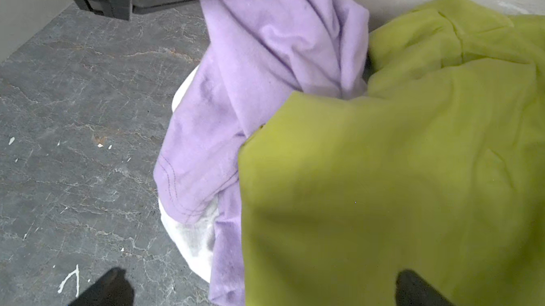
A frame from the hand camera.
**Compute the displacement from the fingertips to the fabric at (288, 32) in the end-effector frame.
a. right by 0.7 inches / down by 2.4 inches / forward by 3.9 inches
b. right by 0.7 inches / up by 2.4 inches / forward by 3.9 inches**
b

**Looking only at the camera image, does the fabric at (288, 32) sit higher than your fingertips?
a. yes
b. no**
a

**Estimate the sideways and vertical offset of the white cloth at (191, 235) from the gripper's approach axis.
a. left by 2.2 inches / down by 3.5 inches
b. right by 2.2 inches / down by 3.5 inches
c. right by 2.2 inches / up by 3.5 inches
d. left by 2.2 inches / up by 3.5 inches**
a

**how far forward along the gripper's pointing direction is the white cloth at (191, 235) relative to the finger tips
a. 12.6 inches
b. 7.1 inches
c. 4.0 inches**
c

